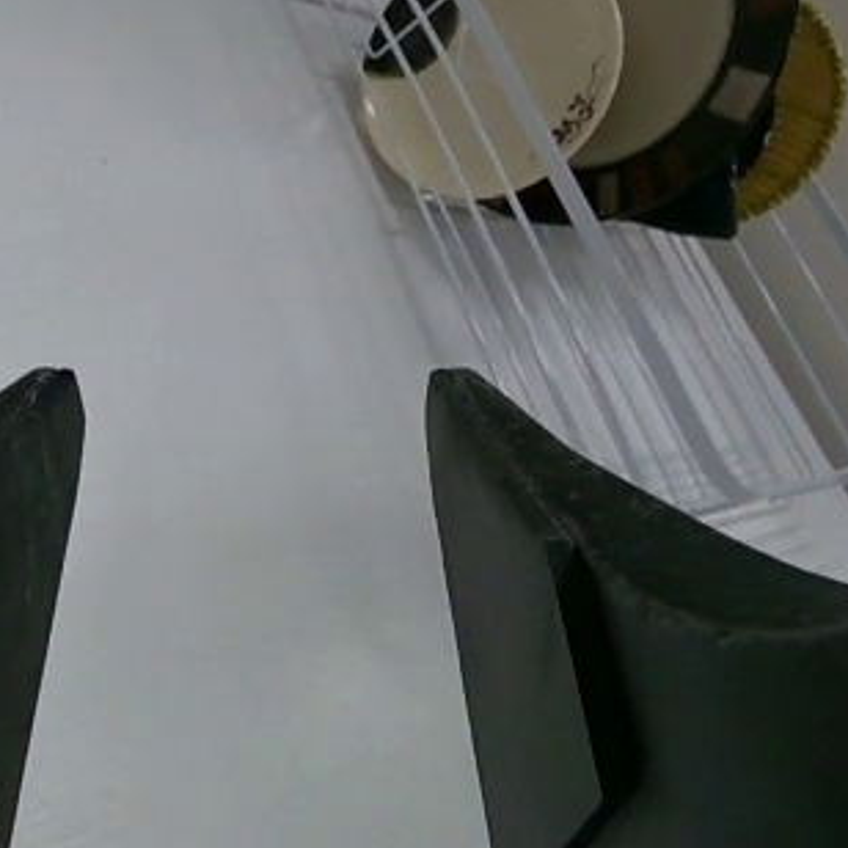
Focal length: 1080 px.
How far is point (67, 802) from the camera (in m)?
0.313
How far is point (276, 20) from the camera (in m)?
0.629
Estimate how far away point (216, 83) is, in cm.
55.6
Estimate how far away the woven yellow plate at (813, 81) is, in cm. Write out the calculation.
Actual size ≈ 11.9 cm
Edge pixels: (768, 211), (832, 33)
Apparent size = √((832 − 768)² + (211 − 33)²) = 189 px
Depth = focal length × actual size / apparent size = 1080 × 11.9 / 189 = 68.0 cm
